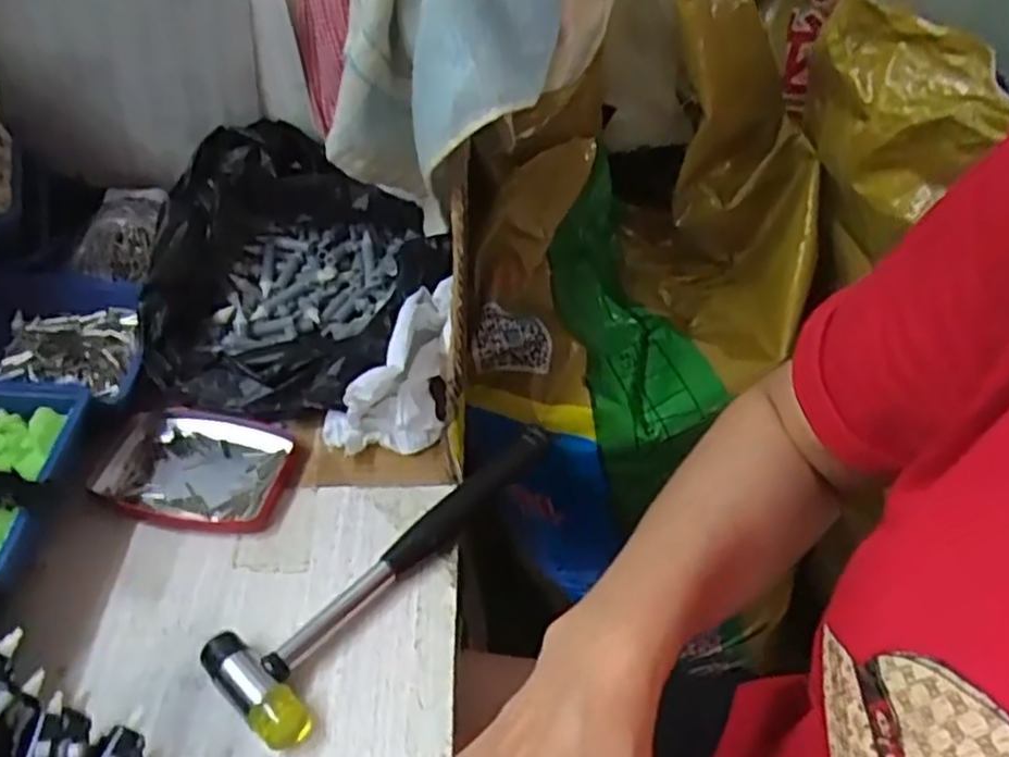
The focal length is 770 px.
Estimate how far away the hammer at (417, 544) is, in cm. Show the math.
Edge pixels: (205, 671), (549, 441)
True span across the view ≈ 22.8 cm
Apparent span = sqrt((549 - 205)^2 + (671 - 441)^2) = 414 px
Distance from the camera = focal length * true span / apparent span = 770 * 22.8 / 414 = 42.4 cm
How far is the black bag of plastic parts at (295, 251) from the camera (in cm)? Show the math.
Edge pixels: (321, 144), (162, 391)
True span across the view ≈ 21.3 cm
Apparent span = sqrt((321 - 162)^2 + (391 - 144)^2) = 294 px
Distance from the camera = focal length * true span / apparent span = 770 * 21.3 / 294 = 55.8 cm
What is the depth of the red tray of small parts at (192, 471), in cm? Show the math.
Edge pixels: (111, 455), (286, 488)
True span across the view ≈ 11.3 cm
Apparent span = sqrt((286 - 111)^2 + (488 - 455)^2) = 178 px
Distance from the camera = focal length * true span / apparent span = 770 * 11.3 / 178 = 48.9 cm
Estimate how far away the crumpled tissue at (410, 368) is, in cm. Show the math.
Edge pixels: (419, 289), (409, 455)
True span across the view ≈ 10.8 cm
Apparent span = sqrt((419 - 409)^2 + (455 - 289)^2) = 166 px
Distance from the camera = focal length * true span / apparent span = 770 * 10.8 / 166 = 50.1 cm
